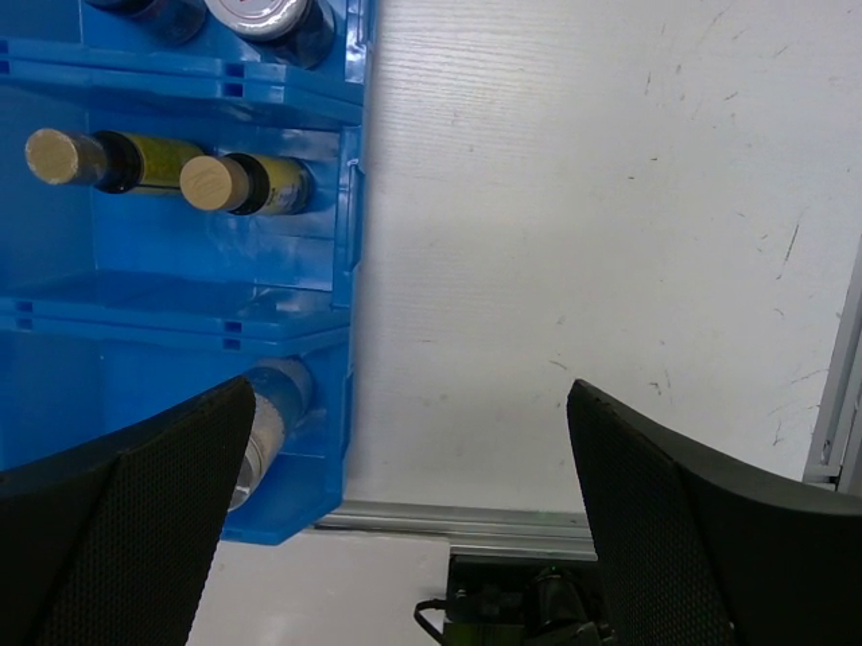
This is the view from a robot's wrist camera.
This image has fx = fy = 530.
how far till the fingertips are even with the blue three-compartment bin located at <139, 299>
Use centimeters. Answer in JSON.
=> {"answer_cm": 16.1}
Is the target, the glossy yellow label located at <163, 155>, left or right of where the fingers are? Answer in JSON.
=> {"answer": "left"}
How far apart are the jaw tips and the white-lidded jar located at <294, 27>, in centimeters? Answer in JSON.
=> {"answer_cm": 27.0}
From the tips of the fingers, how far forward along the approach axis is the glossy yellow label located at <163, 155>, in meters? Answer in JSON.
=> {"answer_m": 0.219}
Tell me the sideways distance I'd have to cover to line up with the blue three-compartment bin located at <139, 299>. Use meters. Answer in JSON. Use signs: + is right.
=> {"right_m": -0.195}
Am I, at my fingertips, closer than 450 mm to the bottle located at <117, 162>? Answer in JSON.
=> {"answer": true}
